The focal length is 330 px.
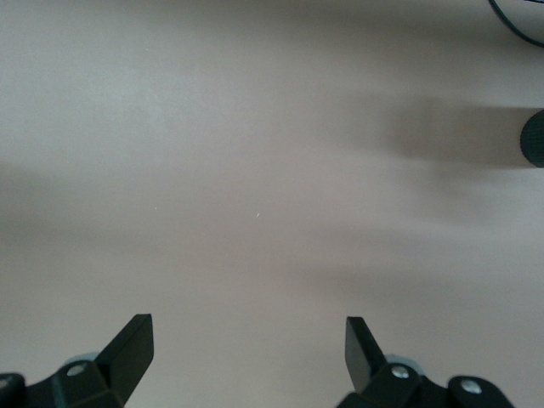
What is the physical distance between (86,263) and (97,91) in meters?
0.29

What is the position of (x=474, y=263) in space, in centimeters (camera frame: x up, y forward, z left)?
(-10.0, 56.3, -34.6)

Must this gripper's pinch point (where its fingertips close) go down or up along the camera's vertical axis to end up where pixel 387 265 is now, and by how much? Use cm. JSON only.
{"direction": "down", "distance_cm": 4.4}

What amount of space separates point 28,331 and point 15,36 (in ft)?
1.66

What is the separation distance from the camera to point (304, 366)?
1.953ft

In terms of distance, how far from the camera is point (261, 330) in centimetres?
58.7

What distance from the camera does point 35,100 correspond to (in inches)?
21.14

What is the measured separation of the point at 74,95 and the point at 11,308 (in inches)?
15.72

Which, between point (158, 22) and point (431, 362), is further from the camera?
point (431, 362)

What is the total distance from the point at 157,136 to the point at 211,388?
46.3 cm

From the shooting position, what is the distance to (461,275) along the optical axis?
0.57 meters

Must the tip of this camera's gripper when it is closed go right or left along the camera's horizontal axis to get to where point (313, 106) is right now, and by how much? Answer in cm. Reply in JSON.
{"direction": "right", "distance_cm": 7.4}

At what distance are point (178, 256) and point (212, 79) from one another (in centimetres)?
30.1

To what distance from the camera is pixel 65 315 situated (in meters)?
0.59

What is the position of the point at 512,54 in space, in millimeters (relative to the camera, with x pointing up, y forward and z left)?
(238, 516, -378)

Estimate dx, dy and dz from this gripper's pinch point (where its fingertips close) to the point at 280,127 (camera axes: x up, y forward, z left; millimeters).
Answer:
(187, 373, -22)

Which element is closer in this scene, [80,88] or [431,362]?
[80,88]

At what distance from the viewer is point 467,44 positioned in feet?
1.69

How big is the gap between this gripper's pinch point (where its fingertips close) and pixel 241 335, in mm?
462

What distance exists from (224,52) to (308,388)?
1.977 ft

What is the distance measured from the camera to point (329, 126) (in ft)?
1.76

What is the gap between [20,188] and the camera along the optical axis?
1.830ft

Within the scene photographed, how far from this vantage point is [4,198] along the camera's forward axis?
1.839 feet

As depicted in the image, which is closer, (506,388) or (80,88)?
(80,88)

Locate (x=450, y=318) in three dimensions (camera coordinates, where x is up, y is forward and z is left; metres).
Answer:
(-0.200, 0.578, -0.313)
